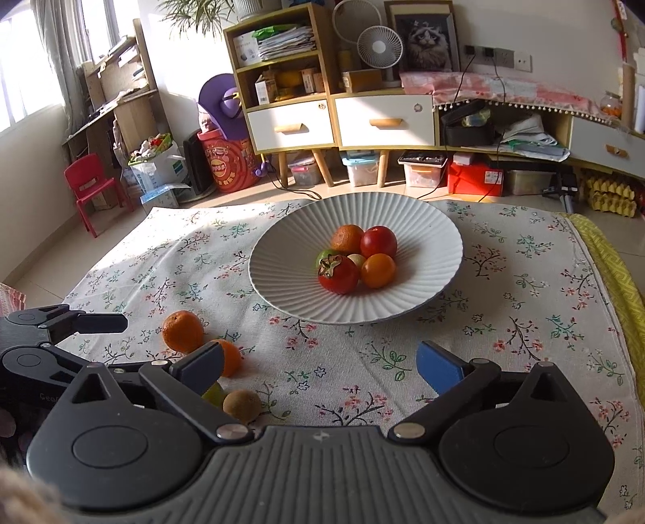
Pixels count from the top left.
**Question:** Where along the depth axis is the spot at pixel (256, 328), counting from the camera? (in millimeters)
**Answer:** Roughly 277 mm from the viewpoint.

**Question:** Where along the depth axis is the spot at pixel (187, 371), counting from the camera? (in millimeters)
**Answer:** Roughly 90 mm from the viewpoint.

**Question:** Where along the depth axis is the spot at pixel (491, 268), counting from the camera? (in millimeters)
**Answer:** Roughly 277 mm from the viewpoint.

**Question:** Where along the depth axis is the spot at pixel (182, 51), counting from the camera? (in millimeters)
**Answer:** Roughly 1194 mm from the viewpoint.

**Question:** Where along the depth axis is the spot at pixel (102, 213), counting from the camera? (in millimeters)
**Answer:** Roughly 1844 mm from the viewpoint.

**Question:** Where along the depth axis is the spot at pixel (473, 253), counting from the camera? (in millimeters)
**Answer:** Roughly 299 mm from the viewpoint.

